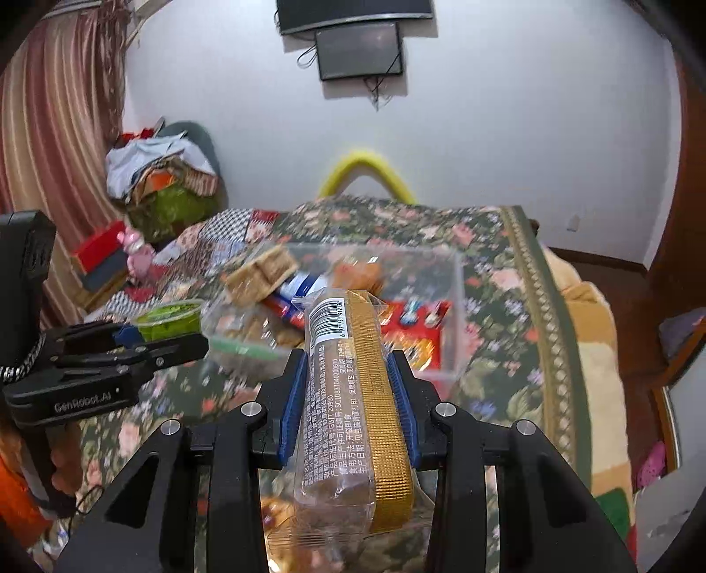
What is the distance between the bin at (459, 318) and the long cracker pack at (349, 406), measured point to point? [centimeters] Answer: 16.2
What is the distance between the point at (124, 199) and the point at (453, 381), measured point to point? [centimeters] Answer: 174.9
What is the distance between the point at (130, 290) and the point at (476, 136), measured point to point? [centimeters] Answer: 163.3
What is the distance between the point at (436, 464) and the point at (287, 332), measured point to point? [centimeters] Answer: 23.2
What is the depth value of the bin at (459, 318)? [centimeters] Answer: 21.5
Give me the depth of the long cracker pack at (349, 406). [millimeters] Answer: 84
